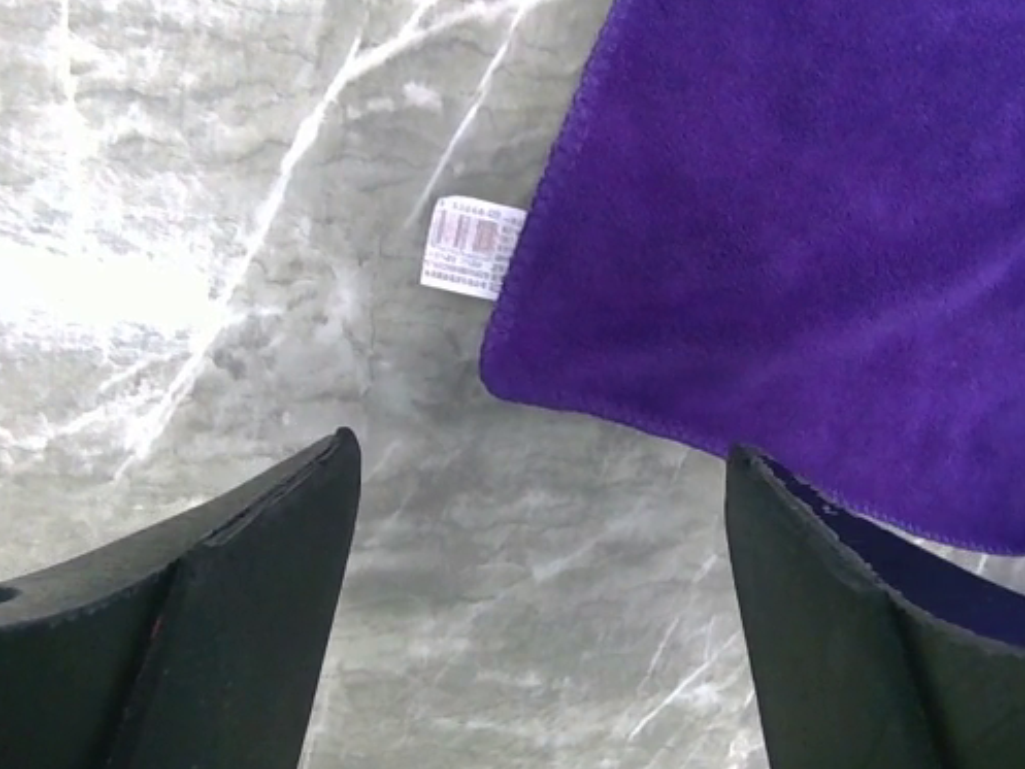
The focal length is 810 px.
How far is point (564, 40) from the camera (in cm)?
19.3
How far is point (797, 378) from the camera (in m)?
0.238
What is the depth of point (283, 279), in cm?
19.3
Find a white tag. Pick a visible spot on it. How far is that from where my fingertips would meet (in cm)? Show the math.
Where the fingertips would meet: at (540, 458), depth ~ 14.9 cm
White tag: at (473, 231), depth ~ 20.2 cm
Ahead = object depth - fingertip depth = 20.2 - 14.9 = 5.3 cm
Right of the fingertips ~ -1.9 cm
Down from the fingertips ~ -5.0 cm
Distance = sqrt(ahead**2 + right**2 + down**2) = sqrt(5.3**2 + (-1.9)**2 + (-5.0)**2) = 7.5 cm
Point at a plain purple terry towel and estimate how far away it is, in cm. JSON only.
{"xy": [885, 213], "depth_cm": 22.6}
